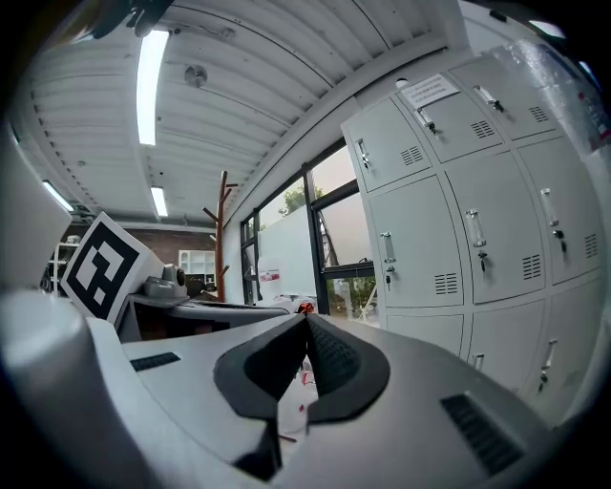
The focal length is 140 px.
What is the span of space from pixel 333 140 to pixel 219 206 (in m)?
1.630

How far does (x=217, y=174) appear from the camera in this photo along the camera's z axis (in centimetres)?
213.7

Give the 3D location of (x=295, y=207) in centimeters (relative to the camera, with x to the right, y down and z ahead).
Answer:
(-19.3, -55.8, 214.3)

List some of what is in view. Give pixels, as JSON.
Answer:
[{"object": "paper notice", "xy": [430, 92]}, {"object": "ceiling", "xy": [248, 105]}, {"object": "long tube light", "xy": [153, 86]}]

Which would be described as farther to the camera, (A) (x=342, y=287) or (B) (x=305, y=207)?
(B) (x=305, y=207)

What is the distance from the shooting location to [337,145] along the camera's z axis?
1.569 meters

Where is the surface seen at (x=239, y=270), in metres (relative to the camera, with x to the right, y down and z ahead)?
(-1.798, 0.688, 3.509)

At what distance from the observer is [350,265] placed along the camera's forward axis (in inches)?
53.07

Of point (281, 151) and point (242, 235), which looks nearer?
point (281, 151)

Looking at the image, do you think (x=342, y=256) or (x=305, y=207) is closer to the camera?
(x=342, y=256)

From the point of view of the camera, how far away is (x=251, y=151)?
6.055ft

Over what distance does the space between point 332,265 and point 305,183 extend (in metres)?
1.135

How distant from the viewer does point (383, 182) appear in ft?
1.603

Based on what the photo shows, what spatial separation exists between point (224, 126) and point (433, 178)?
213.5cm

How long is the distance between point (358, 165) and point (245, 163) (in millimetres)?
2188

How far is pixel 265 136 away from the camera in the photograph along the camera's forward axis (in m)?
1.630

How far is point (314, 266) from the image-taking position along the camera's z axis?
64.72 inches

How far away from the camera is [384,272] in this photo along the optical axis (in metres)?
0.479
